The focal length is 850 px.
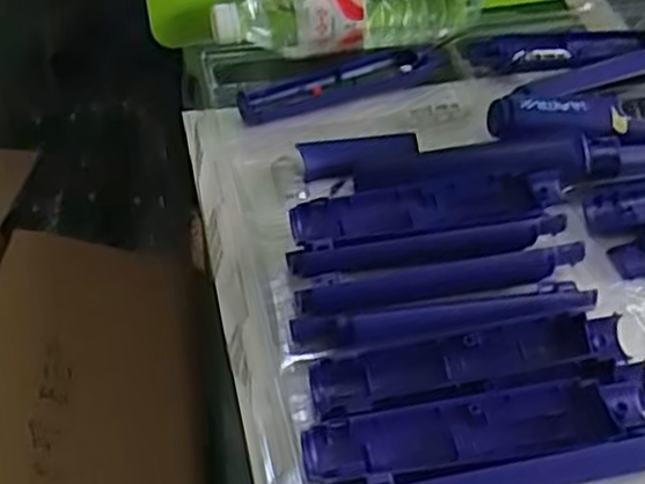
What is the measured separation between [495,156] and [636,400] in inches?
7.40

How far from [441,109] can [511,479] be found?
0.342 metres

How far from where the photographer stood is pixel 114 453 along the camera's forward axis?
0.740m

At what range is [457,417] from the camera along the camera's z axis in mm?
413

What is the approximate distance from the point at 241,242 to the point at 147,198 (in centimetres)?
54.2

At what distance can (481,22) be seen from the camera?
2.419 ft

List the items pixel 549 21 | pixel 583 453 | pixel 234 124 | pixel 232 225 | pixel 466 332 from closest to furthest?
pixel 583 453 < pixel 466 332 < pixel 232 225 < pixel 234 124 < pixel 549 21

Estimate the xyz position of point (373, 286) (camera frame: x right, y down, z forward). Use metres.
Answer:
(0.029, 0.025, 0.482)

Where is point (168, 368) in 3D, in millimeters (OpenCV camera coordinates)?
(-131, 108, 723)

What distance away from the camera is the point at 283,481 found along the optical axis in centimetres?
38.7

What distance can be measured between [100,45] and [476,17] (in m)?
0.789

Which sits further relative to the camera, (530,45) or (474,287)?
(530,45)

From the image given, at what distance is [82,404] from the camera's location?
723 millimetres

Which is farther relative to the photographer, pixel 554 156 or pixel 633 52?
pixel 633 52

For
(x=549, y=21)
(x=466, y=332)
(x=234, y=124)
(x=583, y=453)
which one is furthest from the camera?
(x=549, y=21)

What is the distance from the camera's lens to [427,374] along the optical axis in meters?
0.446

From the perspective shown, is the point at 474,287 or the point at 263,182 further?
the point at 263,182

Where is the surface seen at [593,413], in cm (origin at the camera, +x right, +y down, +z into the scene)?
(13.4, 8.5, 42.0)

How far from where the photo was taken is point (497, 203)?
53.0cm

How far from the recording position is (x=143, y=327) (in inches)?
28.46

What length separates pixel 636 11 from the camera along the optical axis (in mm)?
733

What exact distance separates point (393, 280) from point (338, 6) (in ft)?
1.008

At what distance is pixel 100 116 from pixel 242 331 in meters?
0.792
